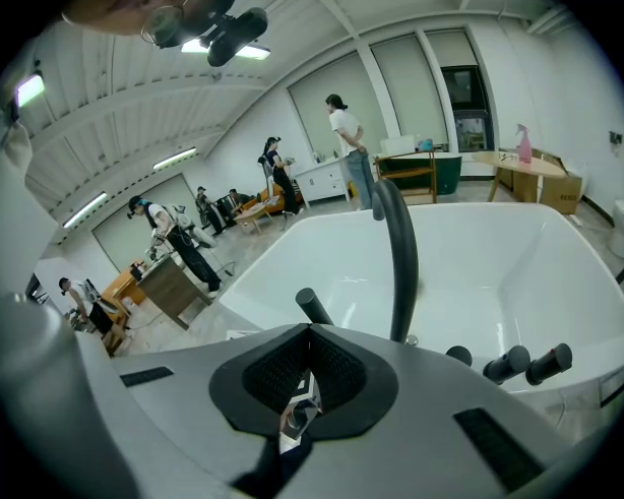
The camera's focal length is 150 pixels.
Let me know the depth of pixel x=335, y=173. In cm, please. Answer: 242.8 cm
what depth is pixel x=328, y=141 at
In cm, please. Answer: 265.2 cm
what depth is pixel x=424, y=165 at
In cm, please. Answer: 152.0 cm
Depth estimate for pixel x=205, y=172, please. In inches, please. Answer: 171.0 in
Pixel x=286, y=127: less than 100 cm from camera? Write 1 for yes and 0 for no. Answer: 0
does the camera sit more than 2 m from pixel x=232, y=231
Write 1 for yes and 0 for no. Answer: 1
